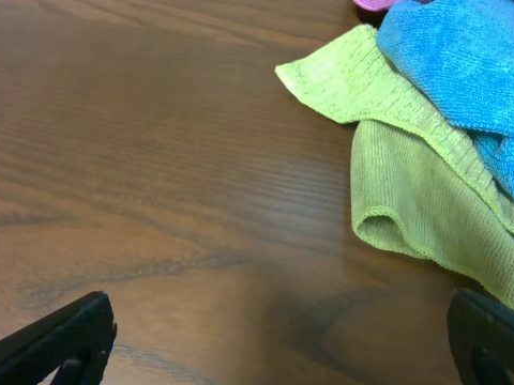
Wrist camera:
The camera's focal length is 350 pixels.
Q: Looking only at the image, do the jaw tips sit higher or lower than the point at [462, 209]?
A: Lower.
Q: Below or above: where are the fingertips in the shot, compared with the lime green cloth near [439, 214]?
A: Below.
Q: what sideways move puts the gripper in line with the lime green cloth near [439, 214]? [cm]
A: Right 9.1 cm.
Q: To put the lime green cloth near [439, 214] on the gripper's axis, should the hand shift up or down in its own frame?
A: Down.
